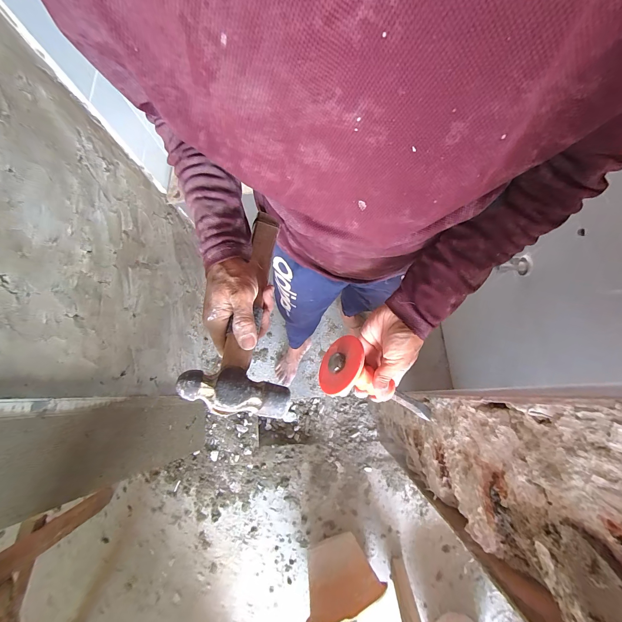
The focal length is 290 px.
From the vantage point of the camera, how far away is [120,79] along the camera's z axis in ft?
0.833

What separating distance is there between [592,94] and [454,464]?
1.267 feet

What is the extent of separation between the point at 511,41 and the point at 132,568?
1.567 metres

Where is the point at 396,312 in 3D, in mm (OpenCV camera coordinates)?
(104, 2, 351)

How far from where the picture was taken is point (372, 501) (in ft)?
3.451

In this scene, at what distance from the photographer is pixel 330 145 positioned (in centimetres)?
21.6

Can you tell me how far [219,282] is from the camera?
31.4 cm

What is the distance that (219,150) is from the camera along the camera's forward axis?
0.251 meters

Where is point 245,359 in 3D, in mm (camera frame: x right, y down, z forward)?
(-70, 52, 306)

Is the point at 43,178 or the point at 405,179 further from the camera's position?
the point at 43,178

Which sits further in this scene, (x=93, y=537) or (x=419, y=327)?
(x=93, y=537)

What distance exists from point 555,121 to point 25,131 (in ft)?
2.804

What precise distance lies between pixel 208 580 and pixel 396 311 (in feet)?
4.006

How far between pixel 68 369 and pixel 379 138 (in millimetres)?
738

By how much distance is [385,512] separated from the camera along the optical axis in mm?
1039

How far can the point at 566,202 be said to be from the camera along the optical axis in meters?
0.267

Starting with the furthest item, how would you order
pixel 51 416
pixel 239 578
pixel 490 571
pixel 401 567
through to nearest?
pixel 239 578
pixel 401 567
pixel 51 416
pixel 490 571

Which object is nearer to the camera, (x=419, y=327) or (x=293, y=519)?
(x=419, y=327)

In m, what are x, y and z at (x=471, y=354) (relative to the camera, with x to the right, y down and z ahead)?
(0.534, 0.144, 0.953)

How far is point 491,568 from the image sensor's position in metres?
0.299

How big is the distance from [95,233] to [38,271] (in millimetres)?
182

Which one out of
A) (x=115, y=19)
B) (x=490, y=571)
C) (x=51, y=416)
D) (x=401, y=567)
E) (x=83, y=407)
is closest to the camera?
(x=115, y=19)

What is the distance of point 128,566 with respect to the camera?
3.382ft
